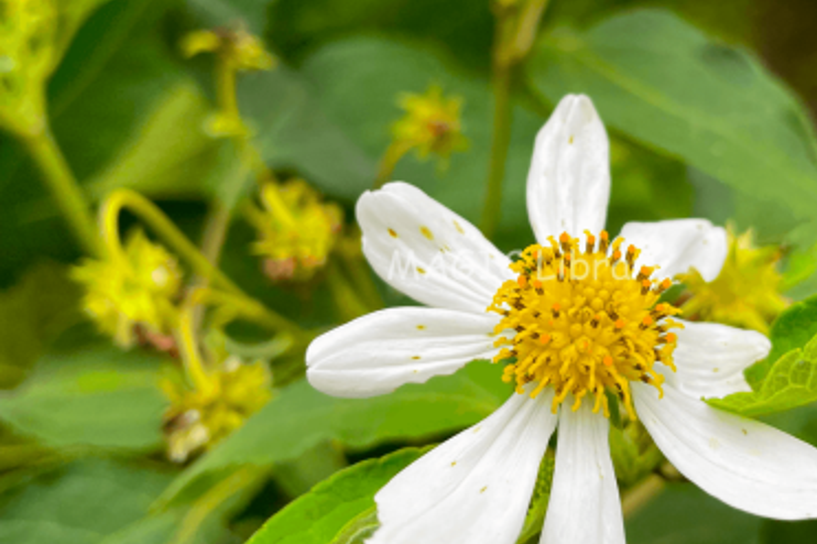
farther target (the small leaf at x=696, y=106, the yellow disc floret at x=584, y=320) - the small leaf
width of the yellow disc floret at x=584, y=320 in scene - 1.3 cm
